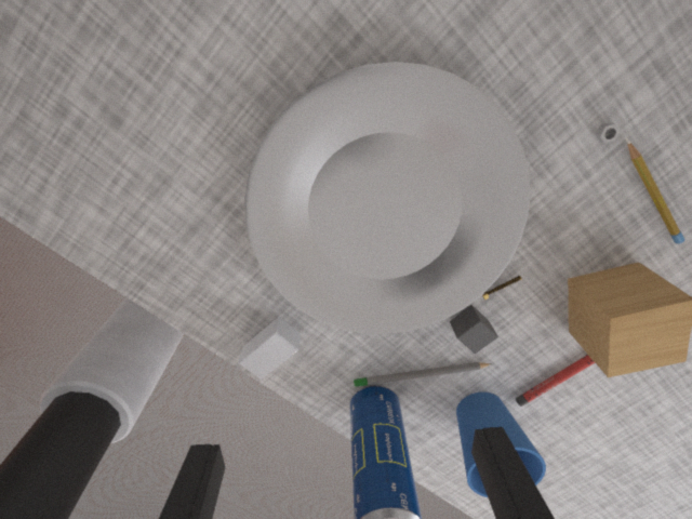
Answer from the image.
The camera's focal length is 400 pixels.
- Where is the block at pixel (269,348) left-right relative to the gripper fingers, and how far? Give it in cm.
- Left 6.2 cm.
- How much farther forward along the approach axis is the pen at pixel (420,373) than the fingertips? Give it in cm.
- 22.2 cm.
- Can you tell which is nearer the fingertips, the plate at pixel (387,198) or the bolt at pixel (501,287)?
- The plate.
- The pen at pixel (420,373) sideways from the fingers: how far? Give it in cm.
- Right 8.3 cm.
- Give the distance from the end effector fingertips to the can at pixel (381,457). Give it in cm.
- 24.4 cm.
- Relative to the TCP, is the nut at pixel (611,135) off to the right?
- Yes.
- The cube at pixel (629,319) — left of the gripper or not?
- No.
